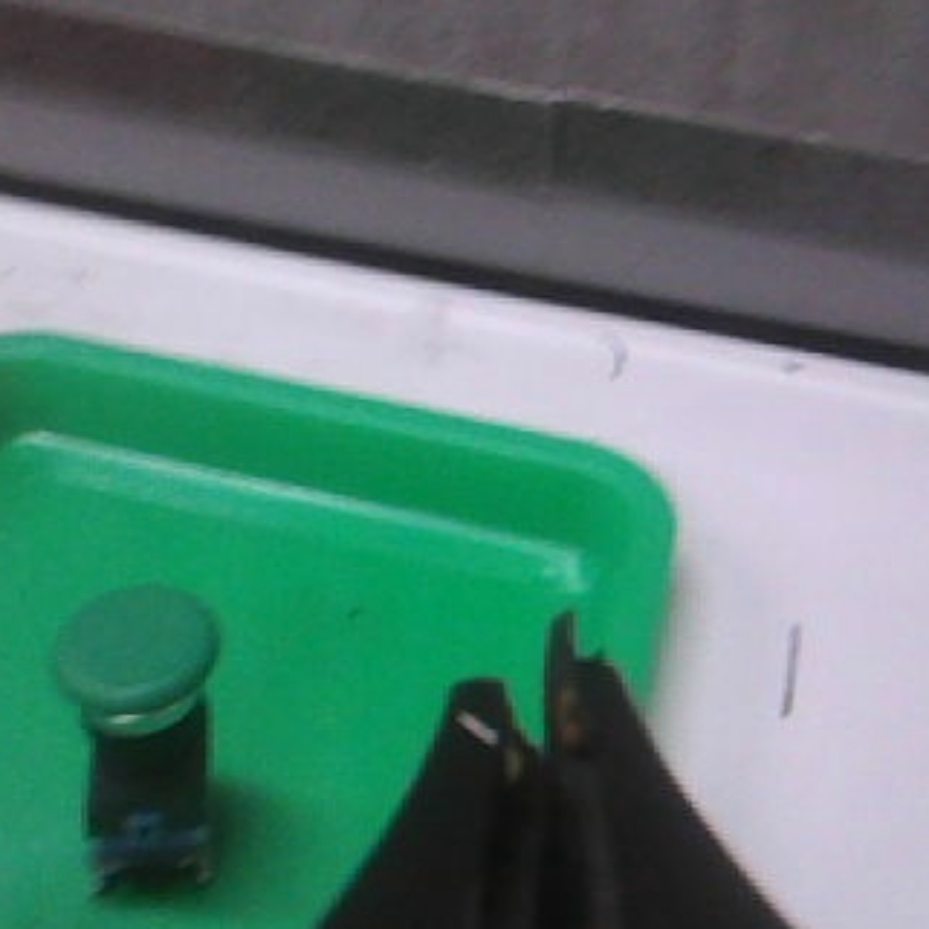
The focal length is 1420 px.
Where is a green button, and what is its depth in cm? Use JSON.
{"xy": [137, 646], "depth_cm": 33.1}
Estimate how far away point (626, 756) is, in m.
0.096
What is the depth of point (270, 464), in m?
0.483
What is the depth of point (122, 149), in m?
0.597
